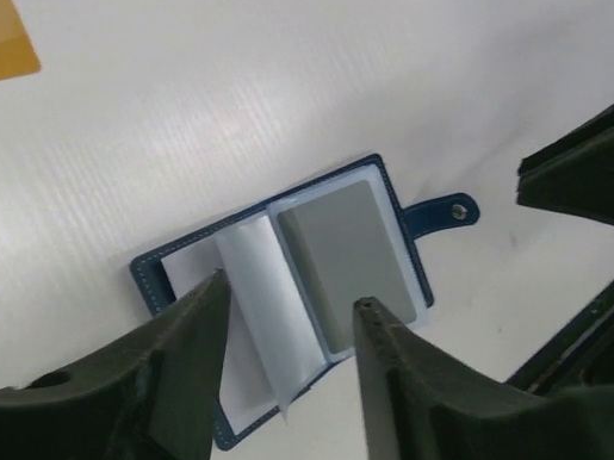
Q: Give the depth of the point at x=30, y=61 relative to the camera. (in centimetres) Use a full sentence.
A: The camera is separated from the point at x=30, y=61 by 21.0 cm.
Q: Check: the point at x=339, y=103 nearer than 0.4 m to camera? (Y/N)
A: Y
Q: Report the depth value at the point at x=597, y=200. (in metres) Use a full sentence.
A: The point at x=597, y=200 appears at a camera distance of 0.201 m.
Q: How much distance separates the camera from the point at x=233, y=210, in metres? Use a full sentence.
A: The range from the camera to the point at x=233, y=210 is 0.247 m.
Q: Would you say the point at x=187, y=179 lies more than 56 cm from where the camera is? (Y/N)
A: N
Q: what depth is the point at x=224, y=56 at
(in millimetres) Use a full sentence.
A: From where the picture was taken, the point at x=224, y=56 is about 251 mm away.
